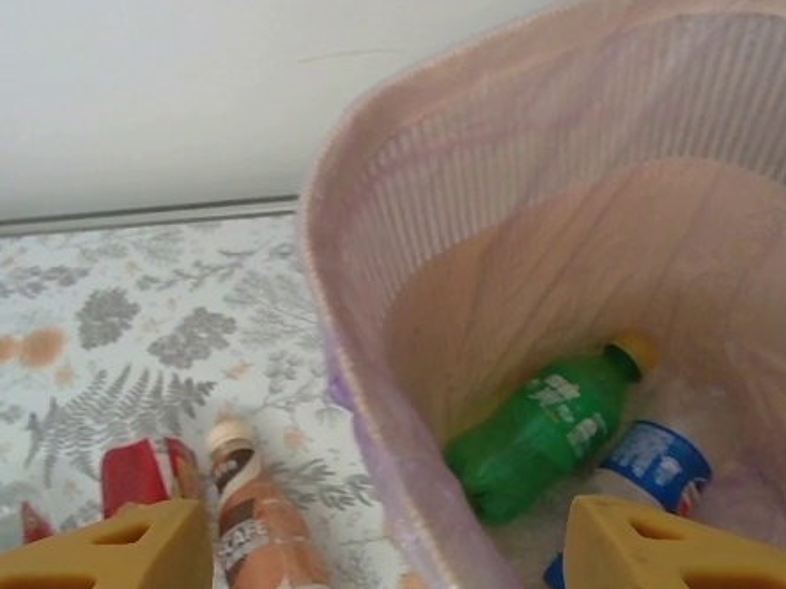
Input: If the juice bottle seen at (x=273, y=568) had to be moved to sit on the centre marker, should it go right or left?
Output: Right.
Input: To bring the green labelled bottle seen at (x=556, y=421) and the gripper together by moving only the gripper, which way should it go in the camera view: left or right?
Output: Right.
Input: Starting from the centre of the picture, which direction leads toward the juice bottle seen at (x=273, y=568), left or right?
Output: Left.
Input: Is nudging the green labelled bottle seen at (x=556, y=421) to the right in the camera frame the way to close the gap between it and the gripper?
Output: No.
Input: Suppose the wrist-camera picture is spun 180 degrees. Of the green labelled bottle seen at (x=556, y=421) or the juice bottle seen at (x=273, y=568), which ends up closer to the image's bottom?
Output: The green labelled bottle.
